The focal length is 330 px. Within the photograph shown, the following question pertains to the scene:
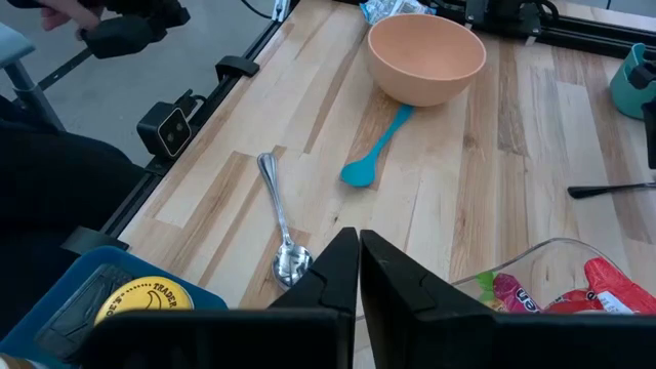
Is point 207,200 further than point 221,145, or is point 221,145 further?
point 221,145

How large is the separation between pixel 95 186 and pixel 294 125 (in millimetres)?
276

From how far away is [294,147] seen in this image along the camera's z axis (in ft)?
1.33

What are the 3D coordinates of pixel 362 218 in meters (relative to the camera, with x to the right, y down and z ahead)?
(0.036, 0.035, 0.352)

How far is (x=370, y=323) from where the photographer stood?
0.09 m

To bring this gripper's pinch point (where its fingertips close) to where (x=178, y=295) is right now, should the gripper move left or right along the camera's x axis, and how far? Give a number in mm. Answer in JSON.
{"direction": "left", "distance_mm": 97}

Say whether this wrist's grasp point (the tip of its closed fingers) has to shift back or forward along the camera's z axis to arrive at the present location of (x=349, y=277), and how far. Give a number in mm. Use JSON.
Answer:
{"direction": "back", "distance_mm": 39}

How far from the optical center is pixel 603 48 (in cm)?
55.8

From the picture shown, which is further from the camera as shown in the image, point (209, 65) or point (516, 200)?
point (209, 65)

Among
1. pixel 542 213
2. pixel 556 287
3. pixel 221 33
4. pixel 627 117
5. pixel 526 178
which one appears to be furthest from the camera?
pixel 221 33

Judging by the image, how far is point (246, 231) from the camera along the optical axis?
33.7cm

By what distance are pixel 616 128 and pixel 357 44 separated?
39.3 cm

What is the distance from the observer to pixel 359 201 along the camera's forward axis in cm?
36.4

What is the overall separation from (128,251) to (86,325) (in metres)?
0.13

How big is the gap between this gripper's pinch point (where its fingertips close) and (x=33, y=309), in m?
0.23

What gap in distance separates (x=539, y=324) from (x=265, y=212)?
329 millimetres

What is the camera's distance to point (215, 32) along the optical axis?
207.9cm

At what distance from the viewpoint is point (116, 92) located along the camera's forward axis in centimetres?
171.2

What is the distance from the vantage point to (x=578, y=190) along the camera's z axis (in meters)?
0.39

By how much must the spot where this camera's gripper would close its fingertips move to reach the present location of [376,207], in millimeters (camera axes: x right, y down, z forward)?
(42, 5, 252)

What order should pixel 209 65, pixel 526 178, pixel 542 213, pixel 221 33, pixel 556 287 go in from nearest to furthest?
pixel 556 287 → pixel 542 213 → pixel 526 178 → pixel 209 65 → pixel 221 33

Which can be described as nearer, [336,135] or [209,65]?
[336,135]

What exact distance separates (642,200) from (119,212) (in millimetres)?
584

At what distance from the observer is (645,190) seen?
0.39 m

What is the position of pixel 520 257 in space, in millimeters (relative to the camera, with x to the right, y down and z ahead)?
(189, 71, 324)

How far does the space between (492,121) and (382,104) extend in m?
0.15

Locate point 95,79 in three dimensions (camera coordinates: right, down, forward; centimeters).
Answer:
(-125.0, -57.4, 177.1)
